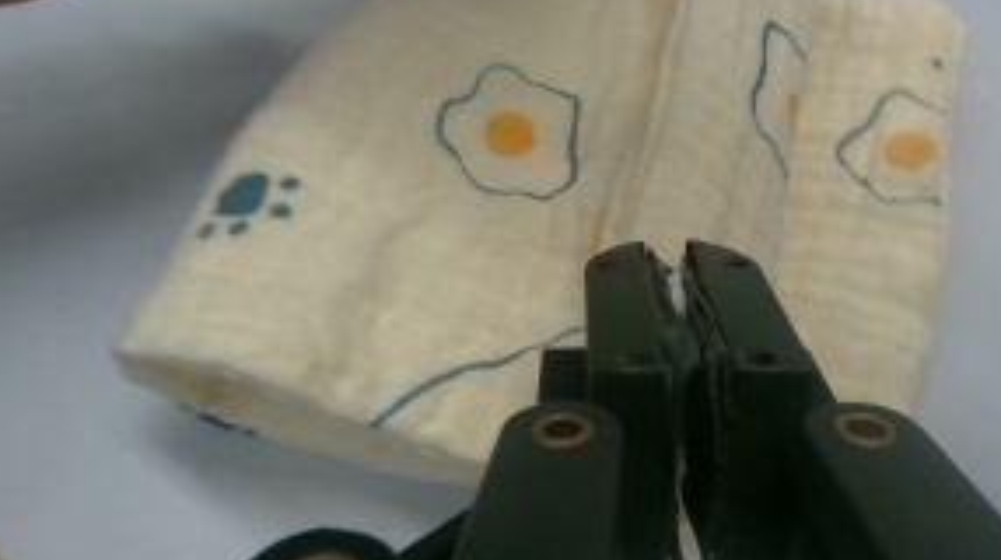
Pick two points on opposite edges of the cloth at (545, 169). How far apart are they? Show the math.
Real size ≈ 14.7 cm
Edges: (192, 220), (948, 113)
Apparent size = sqrt((948 - 192)^2 + (220 - 113)^2) = 764 px
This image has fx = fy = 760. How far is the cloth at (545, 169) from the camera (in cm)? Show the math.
Depth = focal length * real size / apparent size = 760 * 14.7 / 764 = 14.6 cm
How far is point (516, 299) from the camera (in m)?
0.123
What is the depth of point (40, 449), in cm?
15.2
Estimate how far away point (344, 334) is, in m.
0.117
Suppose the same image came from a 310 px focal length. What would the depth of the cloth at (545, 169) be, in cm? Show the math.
Depth = focal length * real size / apparent size = 310 * 14.7 / 764 = 6.0 cm
